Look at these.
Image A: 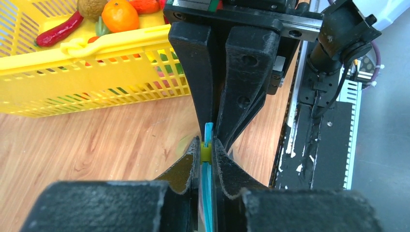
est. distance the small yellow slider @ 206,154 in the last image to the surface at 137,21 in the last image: 45.2 cm.
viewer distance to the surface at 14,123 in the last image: 45.9 cm.
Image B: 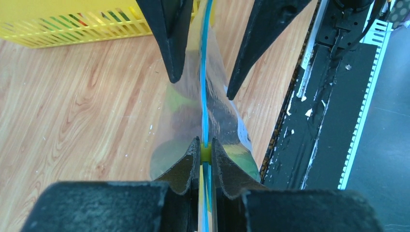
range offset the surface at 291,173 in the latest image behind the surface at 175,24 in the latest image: 23.8 cm.
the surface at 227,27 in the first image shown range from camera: 10.1 cm.
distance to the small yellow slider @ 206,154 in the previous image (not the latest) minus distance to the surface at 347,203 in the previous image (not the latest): 8.1 cm.
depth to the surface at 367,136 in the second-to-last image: 39.2 cm.
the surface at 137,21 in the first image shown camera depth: 46.5 cm.
